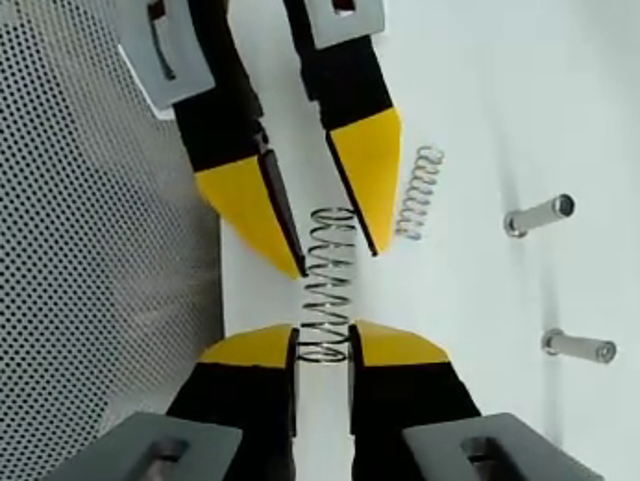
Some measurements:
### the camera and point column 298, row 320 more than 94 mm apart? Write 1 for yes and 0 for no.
1

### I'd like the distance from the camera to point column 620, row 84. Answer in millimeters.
approx. 221 mm

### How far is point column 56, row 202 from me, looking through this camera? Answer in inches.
approx. 6.3 in

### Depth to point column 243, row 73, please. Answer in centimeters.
approx. 10.4 cm

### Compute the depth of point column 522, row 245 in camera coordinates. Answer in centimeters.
approx. 21.2 cm

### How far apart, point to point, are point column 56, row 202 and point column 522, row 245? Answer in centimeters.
approx. 25.3 cm

